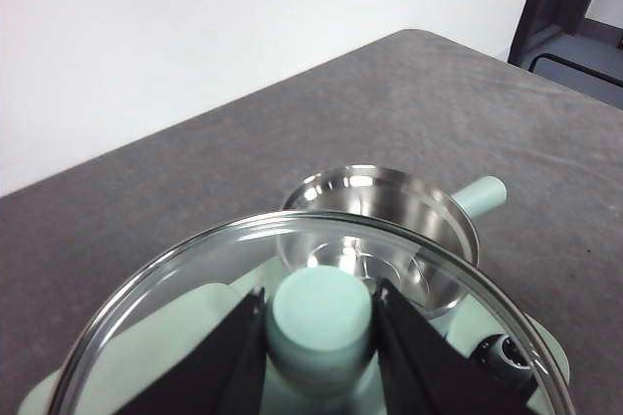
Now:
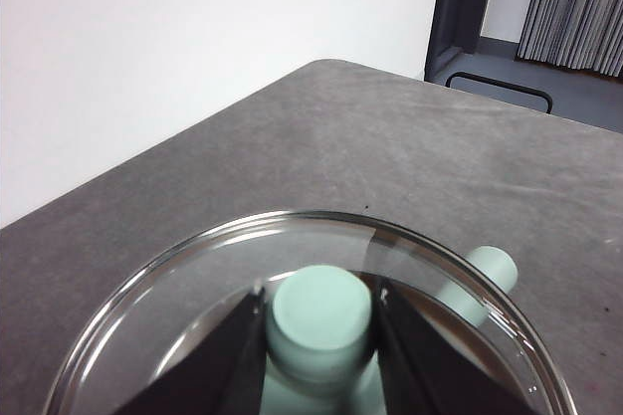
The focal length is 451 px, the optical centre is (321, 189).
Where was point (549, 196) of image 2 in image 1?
[575, 167]
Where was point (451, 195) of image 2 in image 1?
[492, 154]
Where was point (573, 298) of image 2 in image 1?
[565, 239]
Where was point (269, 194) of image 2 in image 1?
[349, 132]
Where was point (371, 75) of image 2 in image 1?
[451, 48]
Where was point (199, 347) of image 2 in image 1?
on the gripper
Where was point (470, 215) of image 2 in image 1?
[503, 171]
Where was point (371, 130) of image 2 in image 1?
[440, 95]
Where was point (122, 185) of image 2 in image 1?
[246, 110]
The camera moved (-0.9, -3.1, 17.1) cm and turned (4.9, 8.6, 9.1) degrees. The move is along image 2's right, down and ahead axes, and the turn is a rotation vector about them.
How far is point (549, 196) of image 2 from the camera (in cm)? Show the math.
In image 1: (575, 167)
Lens distortion: small
Without the rotation = (575, 167) rotated by (-4.9, -8.6, -9.1) degrees = (489, 174)
Shift in x = 489 - 549 = -60 px
Pixels from centre = 489 - 321 = 168 px
Depth = (focal length * move right - pixels from centre * move ahead) / shift = (451 * (-0.9) - 168 * 17.1) / (-60) = (-405.9 - 2872.8) / (-60) = -3278.7 / (-60) = 54.6 cm
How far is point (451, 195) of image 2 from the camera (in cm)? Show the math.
In image 1: (492, 154)
Lens distortion: small
Without the rotation = (492, 154) rotated by (-4.9, -8.6, -9.1) degrees = (414, 173)
Shift in x = 414 - 451 = -37 px
Pixels from centre = 414 - 321 = 93 px
Depth = (focal length * move right - pixels from centre * move ahead) / shift = (451 * (-0.9) - 93 * 17.1) / (-37) = (-405.9 - 1590.3) / (-37) = -1996.2 / (-37) = 54.0 cm
